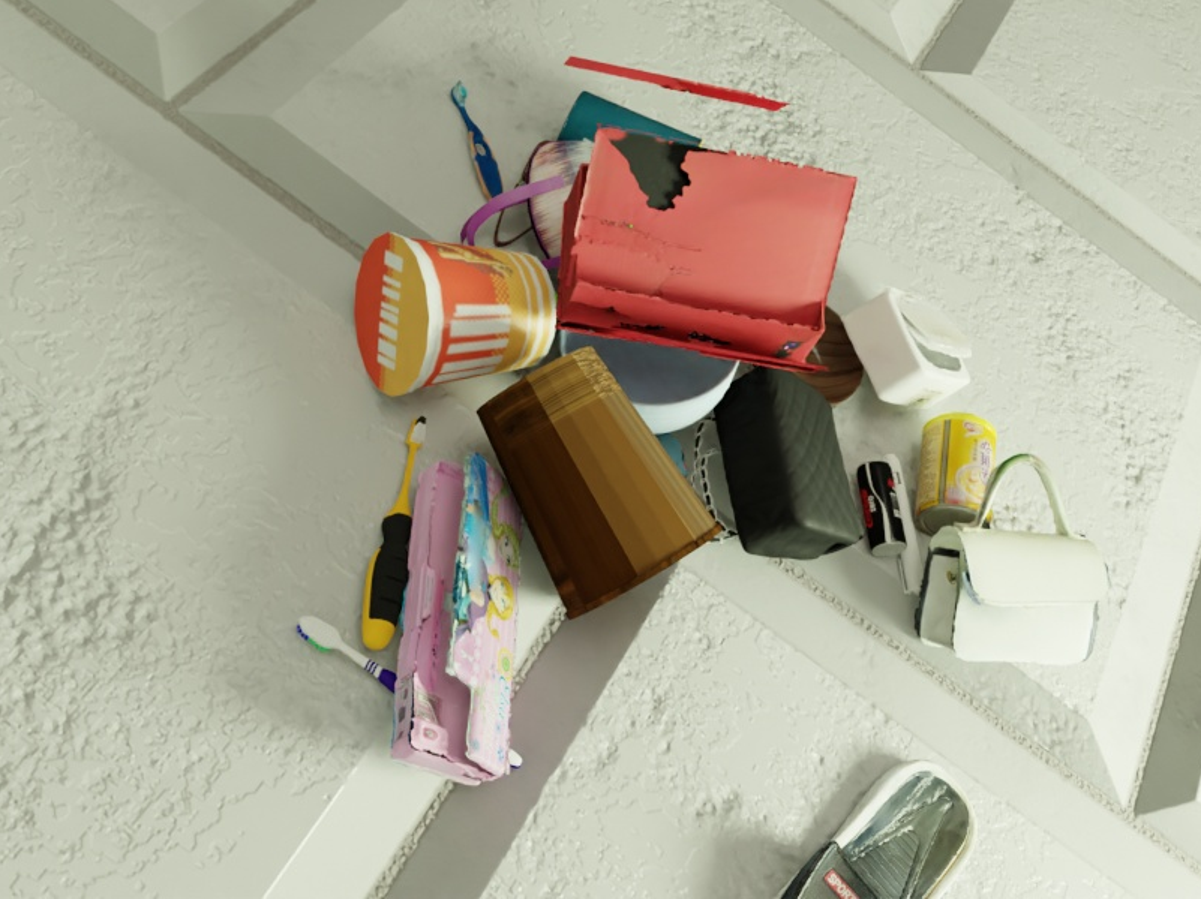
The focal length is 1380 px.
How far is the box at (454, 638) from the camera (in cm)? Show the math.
Edges: (469, 454), (467, 784)
True size ≈ 23.4 cm
Size in the image = √((469 - 467)² + (784 - 454)²) = 330 px
Depth = focal length × true size / size in the image = 1380 × 23.4 / 330 = 97.9 cm
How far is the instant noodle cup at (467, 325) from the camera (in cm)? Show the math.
Edges: (353, 315), (557, 315)
True size ≈ 16.0 cm
Size in the image = 557 - 353 = 204 px
Depth = focal length × true size / size in the image = 1380 × 16.0 / 204 = 108.2 cm
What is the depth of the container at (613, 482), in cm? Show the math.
Edges: (528, 373), (648, 579)
True size ≈ 17.8 cm
Size in the image = √((648 - 528)² + (579 - 373)²) = 238 px
Depth = focal length × true size / size in the image = 1380 × 17.8 / 238 = 103.2 cm
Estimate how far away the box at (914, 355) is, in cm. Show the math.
Edges: (880, 293), (938, 402)
True size ≈ 11.4 cm
Size in the image = √((938 - 880)² + (402 - 293)²) = 123 px
Depth = focal length × true size / size in the image = 1380 × 11.4 / 123 = 127.9 cm
